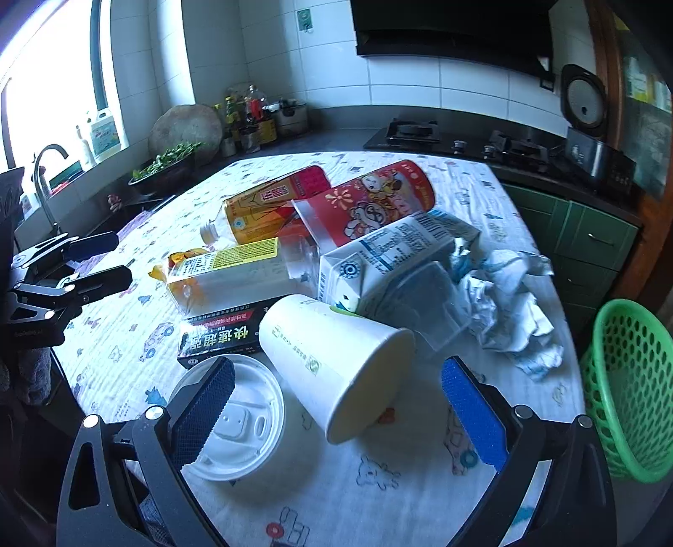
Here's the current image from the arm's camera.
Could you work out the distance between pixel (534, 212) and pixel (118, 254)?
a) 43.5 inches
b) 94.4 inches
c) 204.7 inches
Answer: a) 43.5 inches
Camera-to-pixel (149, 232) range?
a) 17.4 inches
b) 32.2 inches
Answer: a) 17.4 inches
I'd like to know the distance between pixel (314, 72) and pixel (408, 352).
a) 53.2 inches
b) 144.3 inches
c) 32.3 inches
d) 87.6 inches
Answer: a) 53.2 inches
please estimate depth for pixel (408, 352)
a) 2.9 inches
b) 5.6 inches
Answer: b) 5.6 inches
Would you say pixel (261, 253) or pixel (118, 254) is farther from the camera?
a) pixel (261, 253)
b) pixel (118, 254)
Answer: b) pixel (118, 254)
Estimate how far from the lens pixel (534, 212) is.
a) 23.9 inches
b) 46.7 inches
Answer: a) 23.9 inches
